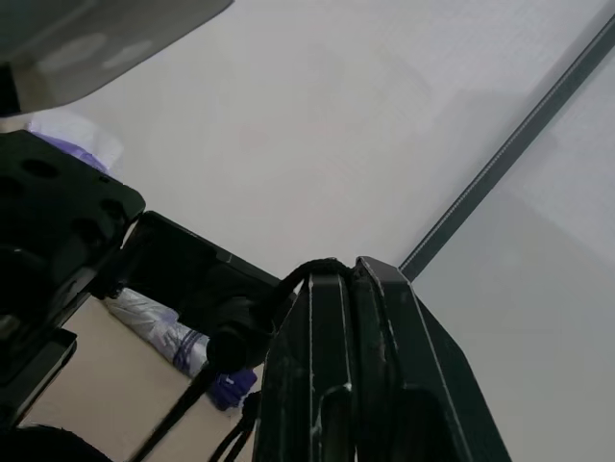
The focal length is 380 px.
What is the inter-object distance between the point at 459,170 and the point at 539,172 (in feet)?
0.44

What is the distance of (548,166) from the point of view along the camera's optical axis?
2.110 ft

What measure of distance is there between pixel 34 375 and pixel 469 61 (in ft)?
2.38

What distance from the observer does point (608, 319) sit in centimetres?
56.9

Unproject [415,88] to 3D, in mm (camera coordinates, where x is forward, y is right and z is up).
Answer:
(646, 195, 244)

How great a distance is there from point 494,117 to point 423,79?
0.463 ft

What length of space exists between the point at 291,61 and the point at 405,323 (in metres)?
0.64

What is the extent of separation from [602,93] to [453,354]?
2.540 feet

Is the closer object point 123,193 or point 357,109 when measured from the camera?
point 123,193

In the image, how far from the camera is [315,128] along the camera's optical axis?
0.65 meters

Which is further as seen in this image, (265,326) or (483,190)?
(483,190)

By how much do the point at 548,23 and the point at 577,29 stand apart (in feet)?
0.16

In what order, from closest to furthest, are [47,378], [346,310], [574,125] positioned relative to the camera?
[346,310] < [47,378] < [574,125]

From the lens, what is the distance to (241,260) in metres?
0.14

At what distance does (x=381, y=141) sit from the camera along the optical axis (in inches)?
25.96

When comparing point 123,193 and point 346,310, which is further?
point 123,193

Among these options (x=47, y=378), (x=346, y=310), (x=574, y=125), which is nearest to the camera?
(x=346, y=310)

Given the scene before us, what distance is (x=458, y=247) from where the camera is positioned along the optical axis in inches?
26.93

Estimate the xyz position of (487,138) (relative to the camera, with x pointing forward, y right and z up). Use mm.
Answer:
(653, 323, 160)

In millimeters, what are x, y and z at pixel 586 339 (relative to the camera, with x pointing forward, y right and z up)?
(572, 437, -168)

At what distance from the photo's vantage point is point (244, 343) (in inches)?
4.45

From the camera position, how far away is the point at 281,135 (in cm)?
64.4

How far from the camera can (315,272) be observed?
85mm
